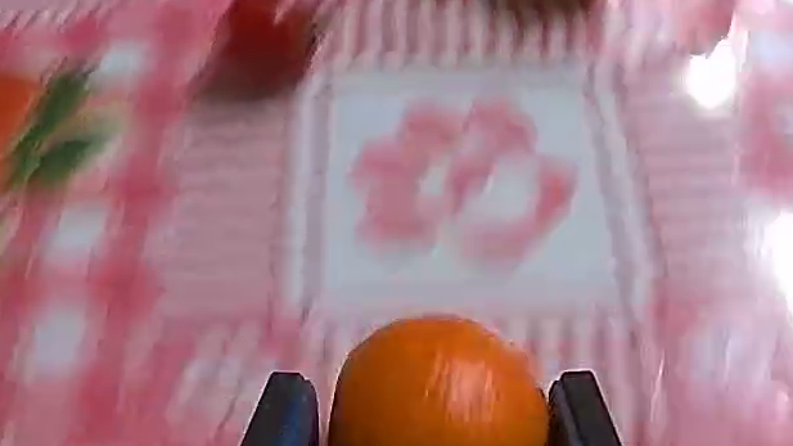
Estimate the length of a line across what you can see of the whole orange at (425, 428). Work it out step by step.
Real span ≈ 2.9 cm
Endpoints: (330, 419), (546, 440)
Span in the image = sqrt((546 - 330)^2 + (440 - 419)^2) = 217 px
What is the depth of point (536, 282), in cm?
15.8
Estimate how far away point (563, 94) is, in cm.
18.7
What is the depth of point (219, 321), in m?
0.15
